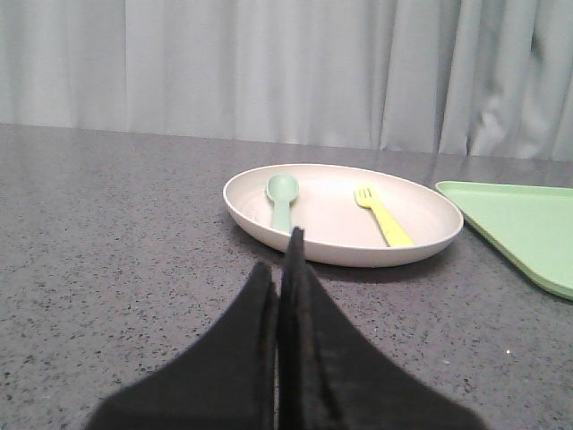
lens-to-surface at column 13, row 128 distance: 71 cm.
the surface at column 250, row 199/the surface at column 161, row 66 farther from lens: The surface at column 161, row 66.
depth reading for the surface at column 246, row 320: 9 cm.
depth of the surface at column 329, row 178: 52 cm.
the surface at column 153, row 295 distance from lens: 30 cm.
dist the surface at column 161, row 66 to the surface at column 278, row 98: 20 cm.
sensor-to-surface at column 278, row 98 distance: 75 cm.
